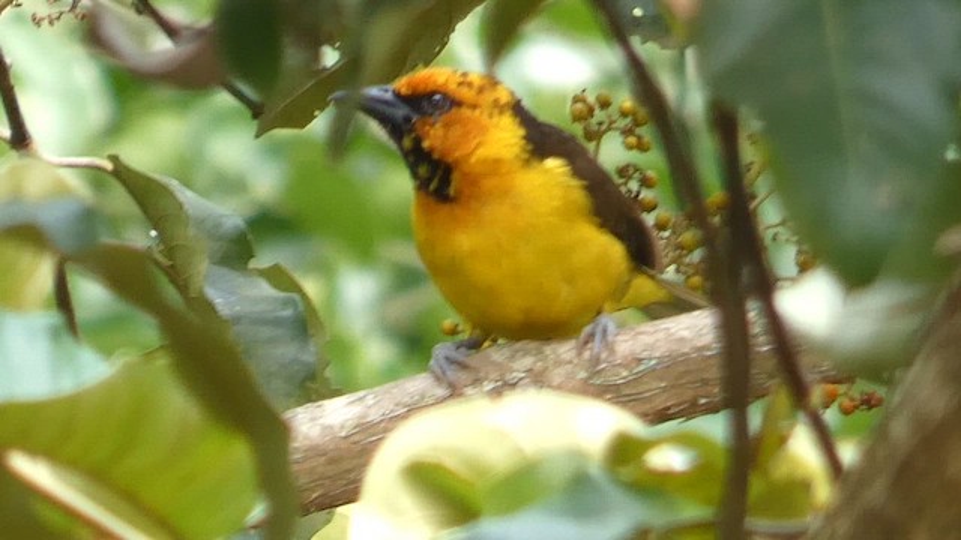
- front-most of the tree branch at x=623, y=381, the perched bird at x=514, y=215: tree branch
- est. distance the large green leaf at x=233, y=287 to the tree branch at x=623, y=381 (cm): 10.3
